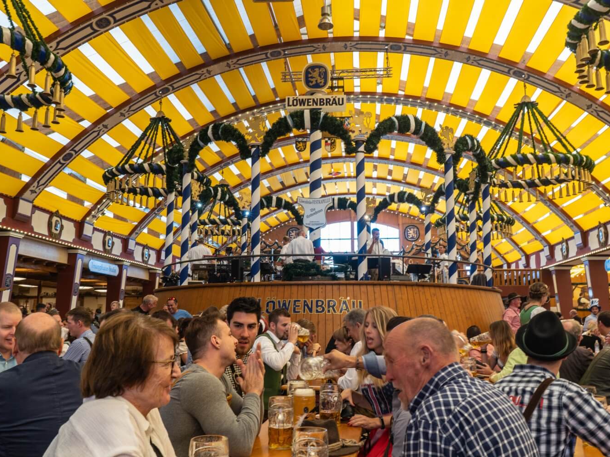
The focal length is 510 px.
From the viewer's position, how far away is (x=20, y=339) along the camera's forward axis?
212 centimetres

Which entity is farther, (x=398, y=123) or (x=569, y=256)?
(x=569, y=256)

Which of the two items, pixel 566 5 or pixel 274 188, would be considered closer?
pixel 566 5

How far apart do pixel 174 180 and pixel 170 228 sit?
4.65 feet

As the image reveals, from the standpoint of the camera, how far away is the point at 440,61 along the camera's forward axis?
15.3 m

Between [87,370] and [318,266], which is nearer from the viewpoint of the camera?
[87,370]

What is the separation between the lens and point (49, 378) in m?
1.97

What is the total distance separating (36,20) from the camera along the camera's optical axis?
35.8 ft

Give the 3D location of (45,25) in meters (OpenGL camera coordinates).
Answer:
(-5.69, 4.46, -11.19)

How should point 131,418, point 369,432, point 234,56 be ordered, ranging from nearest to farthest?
point 131,418, point 369,432, point 234,56

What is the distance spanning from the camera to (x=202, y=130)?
38.0 ft

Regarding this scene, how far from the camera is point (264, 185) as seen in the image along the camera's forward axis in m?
26.7

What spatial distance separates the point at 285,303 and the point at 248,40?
880 cm

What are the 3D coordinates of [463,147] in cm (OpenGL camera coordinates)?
(361, 184, -1177)

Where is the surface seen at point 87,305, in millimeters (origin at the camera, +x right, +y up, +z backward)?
(-11323, -4014, -26575)

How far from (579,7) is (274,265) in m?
8.45

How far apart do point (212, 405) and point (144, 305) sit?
522 centimetres

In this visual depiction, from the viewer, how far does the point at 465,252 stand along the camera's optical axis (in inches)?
1029

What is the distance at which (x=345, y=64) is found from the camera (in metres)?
16.5

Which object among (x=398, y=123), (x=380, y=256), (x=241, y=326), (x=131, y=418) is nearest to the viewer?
(x=131, y=418)

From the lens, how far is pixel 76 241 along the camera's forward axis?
58.2 ft

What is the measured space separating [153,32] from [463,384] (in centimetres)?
1340

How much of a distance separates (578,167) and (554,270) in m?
13.7
